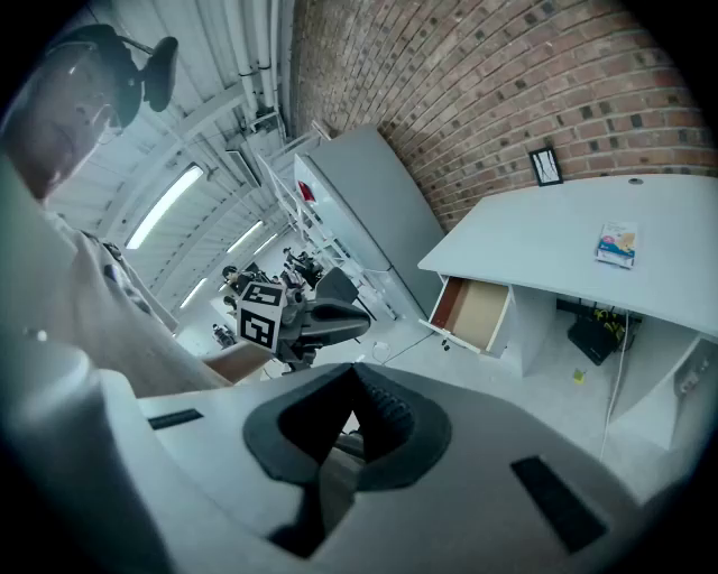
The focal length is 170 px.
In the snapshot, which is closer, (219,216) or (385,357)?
(385,357)

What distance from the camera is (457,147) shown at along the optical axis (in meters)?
0.666

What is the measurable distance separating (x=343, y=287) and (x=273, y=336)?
4.750 feet

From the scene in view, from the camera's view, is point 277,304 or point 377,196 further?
point 377,196

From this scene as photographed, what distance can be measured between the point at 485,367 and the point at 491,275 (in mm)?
758

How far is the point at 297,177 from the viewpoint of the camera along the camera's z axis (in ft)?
3.268

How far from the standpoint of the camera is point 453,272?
51.0 centimetres

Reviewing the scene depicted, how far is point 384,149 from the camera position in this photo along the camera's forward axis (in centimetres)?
91.7

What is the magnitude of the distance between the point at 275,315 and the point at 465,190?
1130mm

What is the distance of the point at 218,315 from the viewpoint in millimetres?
4103

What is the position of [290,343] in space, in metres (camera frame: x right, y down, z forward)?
(-0.096, 0.086, 0.224)

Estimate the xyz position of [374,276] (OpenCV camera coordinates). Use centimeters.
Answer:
(13.0, -5.4, 134.7)

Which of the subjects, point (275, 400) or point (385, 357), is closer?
point (275, 400)

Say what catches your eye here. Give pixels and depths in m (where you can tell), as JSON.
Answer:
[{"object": "packet", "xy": [617, 243]}, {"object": "drawer", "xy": [477, 314], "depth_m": 0.606}, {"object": "tall grey cabinet", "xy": [370, 213], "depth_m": 0.956}]

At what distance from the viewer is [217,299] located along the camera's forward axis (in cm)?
409.5

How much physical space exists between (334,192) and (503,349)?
1054 millimetres

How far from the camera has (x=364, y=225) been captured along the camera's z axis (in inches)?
37.71

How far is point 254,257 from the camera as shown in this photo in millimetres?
4278
